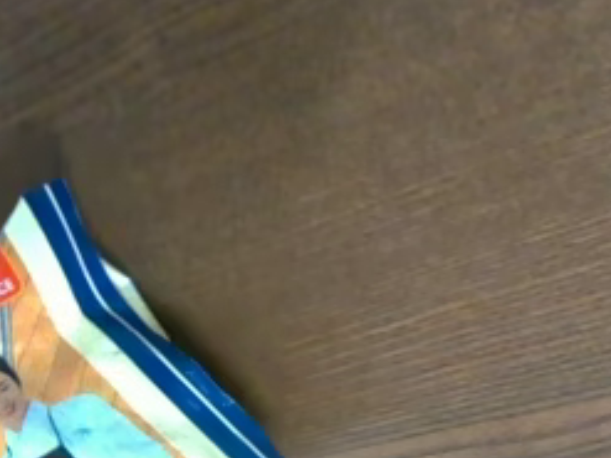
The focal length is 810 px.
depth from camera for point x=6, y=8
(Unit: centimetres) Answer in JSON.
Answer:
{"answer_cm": 29.5}
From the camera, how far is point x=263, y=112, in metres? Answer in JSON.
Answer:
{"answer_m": 0.262}
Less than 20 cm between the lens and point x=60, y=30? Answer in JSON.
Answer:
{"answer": false}
